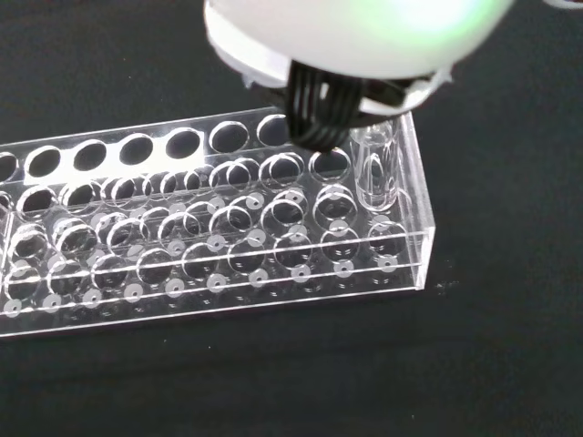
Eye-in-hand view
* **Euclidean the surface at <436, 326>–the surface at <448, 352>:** 0.014 m.
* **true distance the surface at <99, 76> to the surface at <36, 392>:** 0.220 m.
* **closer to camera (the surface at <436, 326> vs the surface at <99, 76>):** The surface at <436, 326>.
